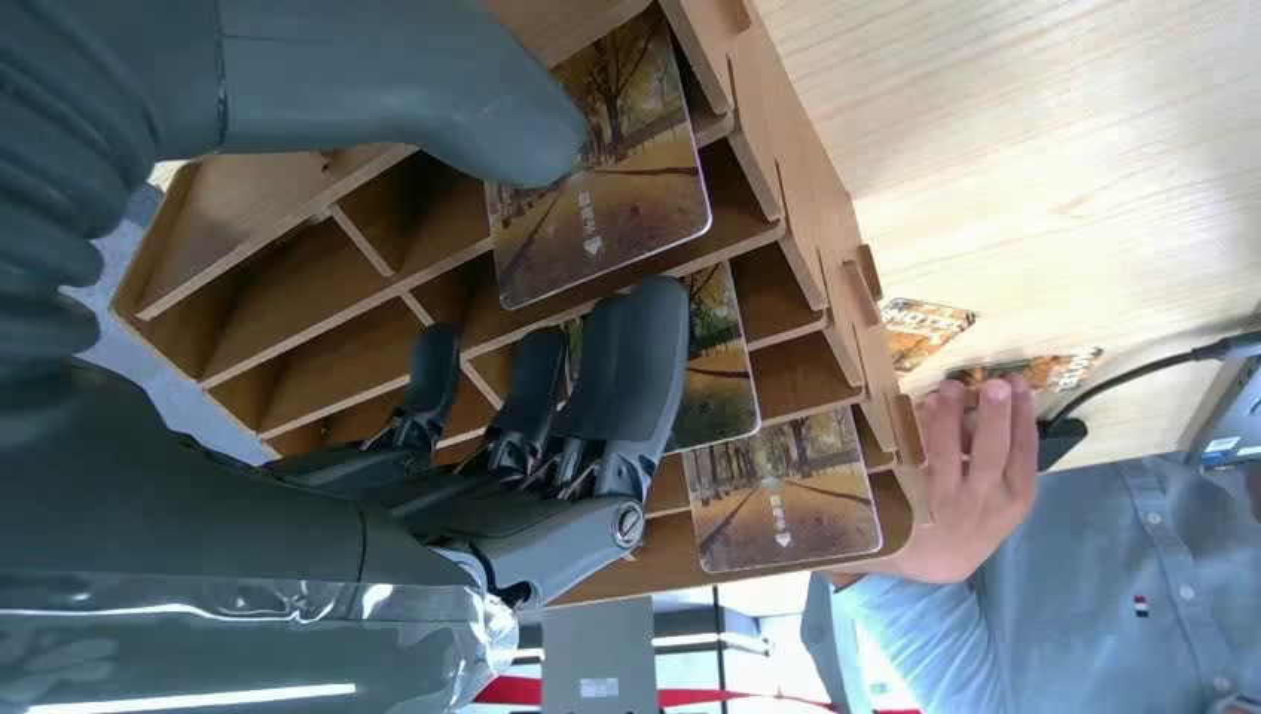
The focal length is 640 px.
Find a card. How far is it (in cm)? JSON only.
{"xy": [776, 482], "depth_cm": 18.3}
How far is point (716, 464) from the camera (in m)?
0.191
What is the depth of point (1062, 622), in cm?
56.9
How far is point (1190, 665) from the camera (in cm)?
53.6
